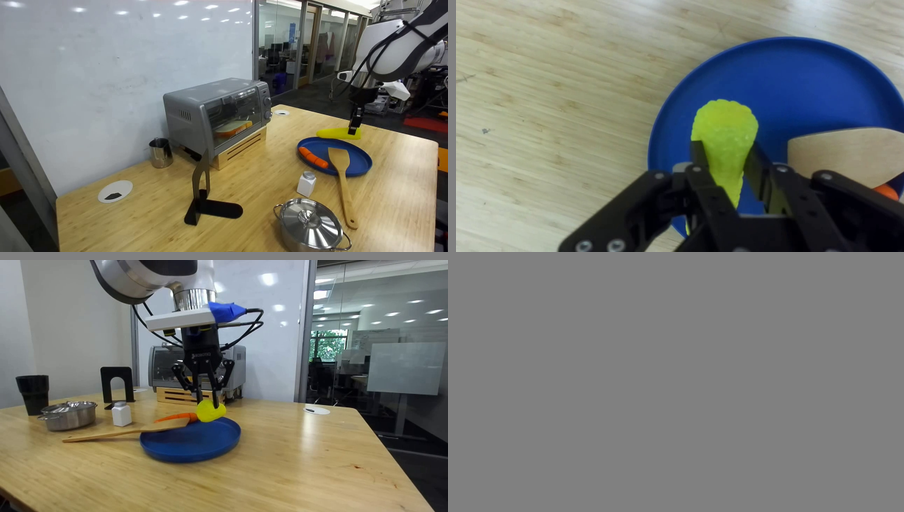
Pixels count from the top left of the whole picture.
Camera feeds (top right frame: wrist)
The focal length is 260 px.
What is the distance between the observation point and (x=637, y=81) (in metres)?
0.259

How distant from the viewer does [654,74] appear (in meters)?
0.254

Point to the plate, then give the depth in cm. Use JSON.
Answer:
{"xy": [788, 77], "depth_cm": 23.7}

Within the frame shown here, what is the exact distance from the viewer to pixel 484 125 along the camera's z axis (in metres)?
0.298

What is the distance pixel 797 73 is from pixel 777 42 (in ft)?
0.120

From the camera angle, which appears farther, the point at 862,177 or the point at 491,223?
the point at 491,223

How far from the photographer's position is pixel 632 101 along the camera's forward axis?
267mm

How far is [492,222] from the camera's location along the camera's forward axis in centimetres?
34.6

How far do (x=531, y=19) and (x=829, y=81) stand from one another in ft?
0.944

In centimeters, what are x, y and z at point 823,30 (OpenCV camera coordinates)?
(12.5, -8.4, 22.4)

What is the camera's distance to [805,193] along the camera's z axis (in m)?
0.101

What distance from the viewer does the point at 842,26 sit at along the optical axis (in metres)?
0.221

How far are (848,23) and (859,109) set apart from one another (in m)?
0.077

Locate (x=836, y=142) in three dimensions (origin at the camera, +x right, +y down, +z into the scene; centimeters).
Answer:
(13.4, 1.3, 22.0)

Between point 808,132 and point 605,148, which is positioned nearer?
point 808,132

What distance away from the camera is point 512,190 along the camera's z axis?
0.324m

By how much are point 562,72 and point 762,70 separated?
0.199 metres

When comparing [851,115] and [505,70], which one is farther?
[505,70]
